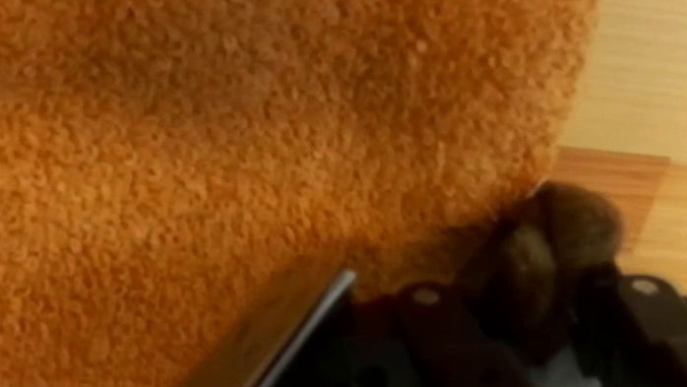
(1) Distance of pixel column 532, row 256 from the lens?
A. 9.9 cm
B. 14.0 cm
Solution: B
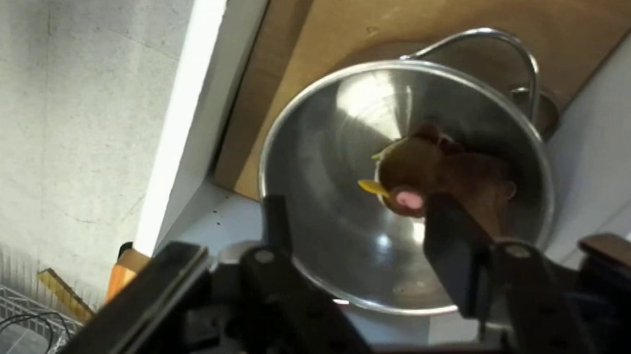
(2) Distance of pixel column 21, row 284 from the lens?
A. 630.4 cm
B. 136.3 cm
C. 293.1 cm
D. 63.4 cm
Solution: B
